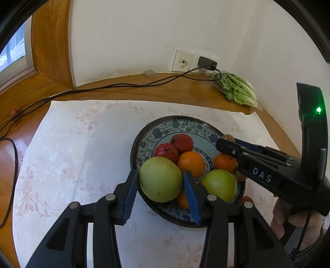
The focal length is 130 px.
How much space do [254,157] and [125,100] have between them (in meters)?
0.25

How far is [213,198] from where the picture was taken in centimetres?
7.3

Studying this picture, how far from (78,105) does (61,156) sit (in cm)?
12.7

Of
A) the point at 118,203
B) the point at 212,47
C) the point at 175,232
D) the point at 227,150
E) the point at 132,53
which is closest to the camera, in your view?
the point at 118,203

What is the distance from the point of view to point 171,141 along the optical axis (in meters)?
0.17

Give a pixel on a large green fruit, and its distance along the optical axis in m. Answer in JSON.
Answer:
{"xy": [159, 179], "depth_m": 0.105}

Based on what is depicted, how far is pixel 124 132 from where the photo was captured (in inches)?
7.75

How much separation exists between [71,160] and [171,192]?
0.14 metres

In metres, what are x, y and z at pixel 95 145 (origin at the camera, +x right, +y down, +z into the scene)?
(-0.094, 0.007, 0.169)

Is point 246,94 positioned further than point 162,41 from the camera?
Yes

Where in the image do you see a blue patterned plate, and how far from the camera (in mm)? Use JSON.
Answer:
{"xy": [148, 135], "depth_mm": 181}

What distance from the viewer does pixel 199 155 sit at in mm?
149

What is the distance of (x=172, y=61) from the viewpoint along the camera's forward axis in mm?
379

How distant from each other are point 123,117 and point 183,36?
14.16 inches

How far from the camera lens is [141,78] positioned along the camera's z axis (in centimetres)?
34.7

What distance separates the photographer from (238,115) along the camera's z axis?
314 millimetres

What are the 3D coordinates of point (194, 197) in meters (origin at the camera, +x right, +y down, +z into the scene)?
(0.025, 0.039, 0.080)

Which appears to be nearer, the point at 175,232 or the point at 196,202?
the point at 196,202

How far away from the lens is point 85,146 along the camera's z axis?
0.535 feet
